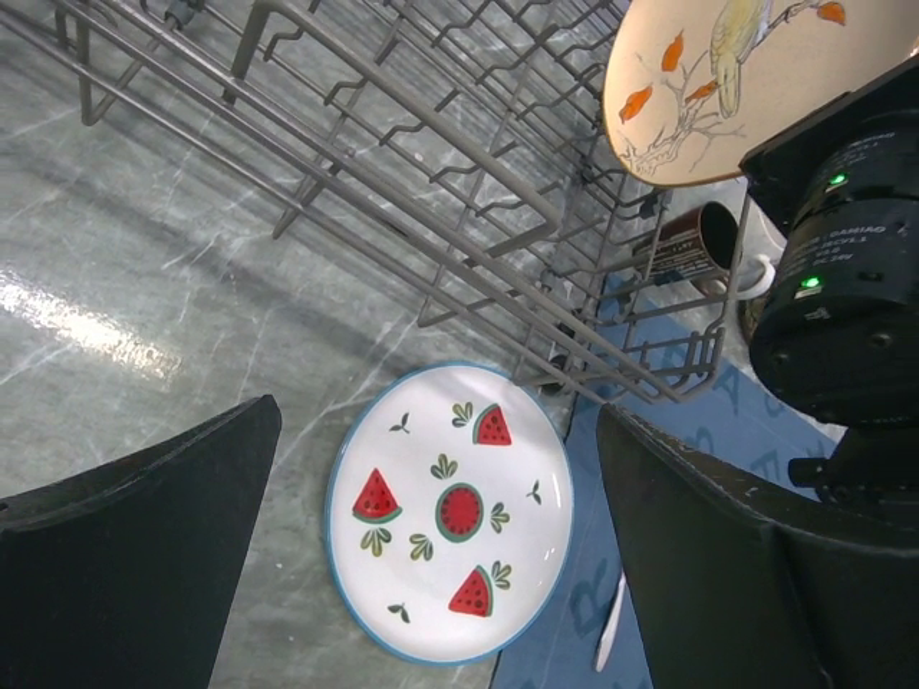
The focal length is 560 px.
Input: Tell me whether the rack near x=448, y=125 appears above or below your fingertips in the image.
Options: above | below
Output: above
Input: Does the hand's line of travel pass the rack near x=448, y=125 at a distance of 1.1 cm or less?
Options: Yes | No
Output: No
